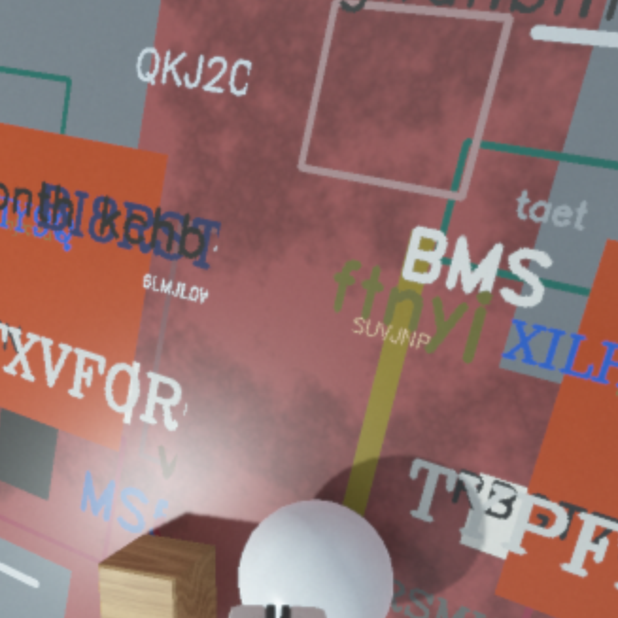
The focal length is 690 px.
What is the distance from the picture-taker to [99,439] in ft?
0.712

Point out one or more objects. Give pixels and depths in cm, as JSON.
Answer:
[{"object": "cube", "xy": [157, 598], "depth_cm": 18.3}, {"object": "ball", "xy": [320, 569], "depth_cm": 15.6}]

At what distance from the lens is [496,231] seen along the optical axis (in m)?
0.175

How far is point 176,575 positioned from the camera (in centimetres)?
18.3

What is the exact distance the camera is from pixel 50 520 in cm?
22.6

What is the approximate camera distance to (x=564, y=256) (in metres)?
0.170

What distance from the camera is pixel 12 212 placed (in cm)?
22.3

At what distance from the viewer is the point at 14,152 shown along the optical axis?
0.221 m

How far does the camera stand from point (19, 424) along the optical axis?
227mm
